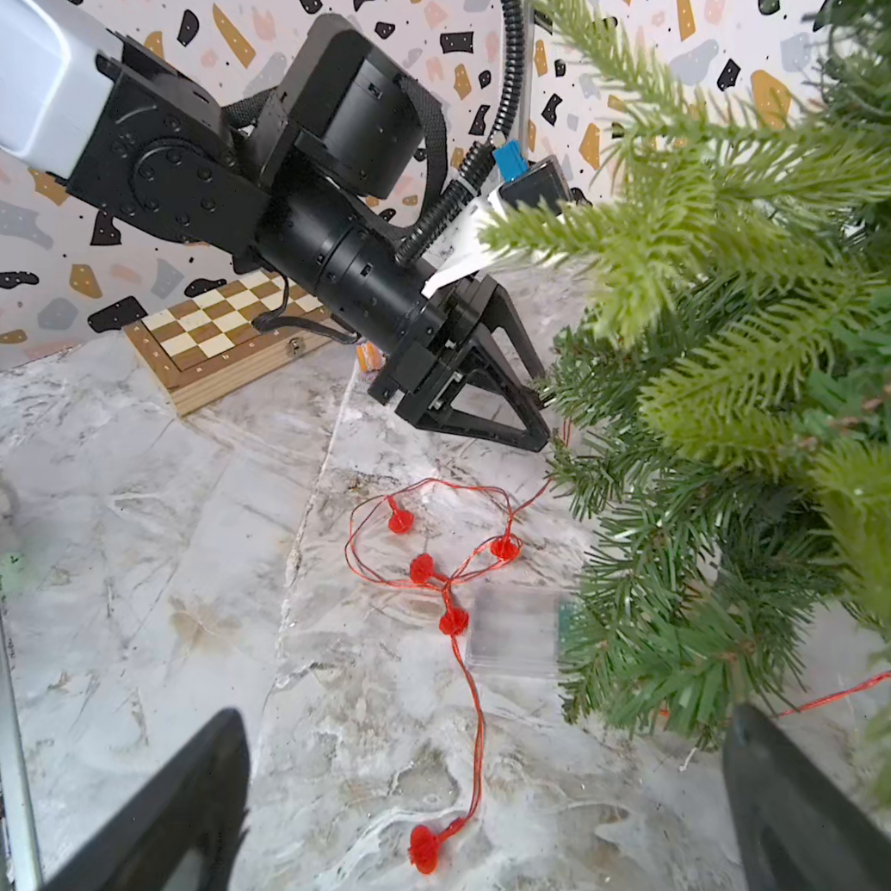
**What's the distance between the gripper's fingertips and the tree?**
0.111 metres

